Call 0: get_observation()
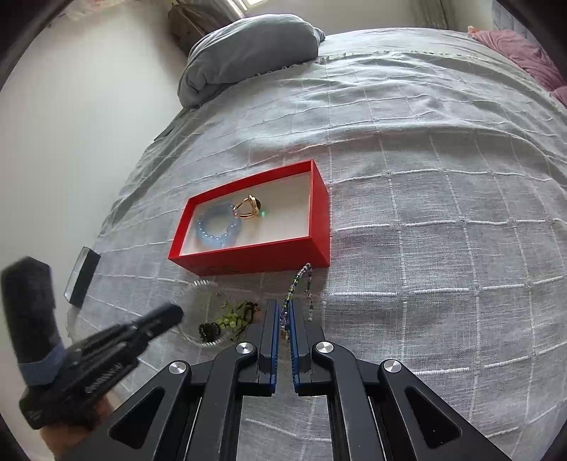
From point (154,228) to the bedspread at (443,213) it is 48.2 centimetres.
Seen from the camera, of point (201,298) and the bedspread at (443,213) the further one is point (201,298).
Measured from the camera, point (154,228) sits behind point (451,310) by 25.4 centimetres.
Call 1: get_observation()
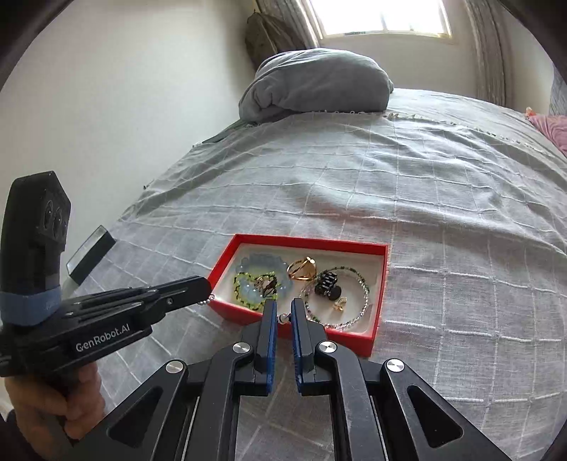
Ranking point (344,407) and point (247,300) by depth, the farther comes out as point (247,300).
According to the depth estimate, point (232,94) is 159.1 centimetres from the camera.
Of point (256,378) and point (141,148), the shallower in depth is point (256,378).
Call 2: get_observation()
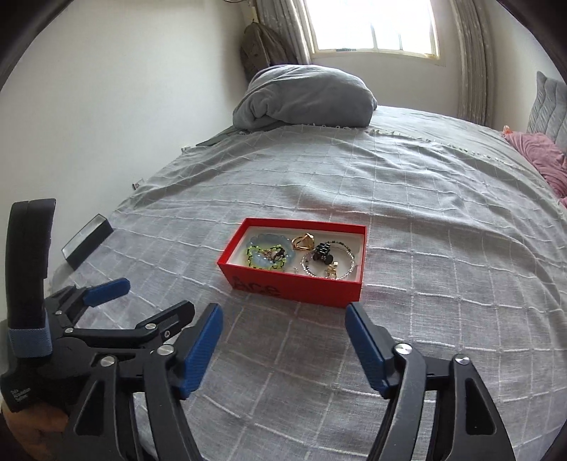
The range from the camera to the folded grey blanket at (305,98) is 68.9 centimetres.
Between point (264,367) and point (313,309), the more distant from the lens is point (313,309).
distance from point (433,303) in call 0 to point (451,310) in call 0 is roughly 1.9 centimetres
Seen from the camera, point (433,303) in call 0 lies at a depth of 15.1 centimetres.
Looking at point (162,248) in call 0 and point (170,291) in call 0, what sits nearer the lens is point (170,291) in call 0.
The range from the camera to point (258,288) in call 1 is 21.9 centimetres.
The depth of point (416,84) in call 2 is 141.8 centimetres.
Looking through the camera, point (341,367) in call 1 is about 6.7 centimetres away.
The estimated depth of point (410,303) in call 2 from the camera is 23.8 centimetres.
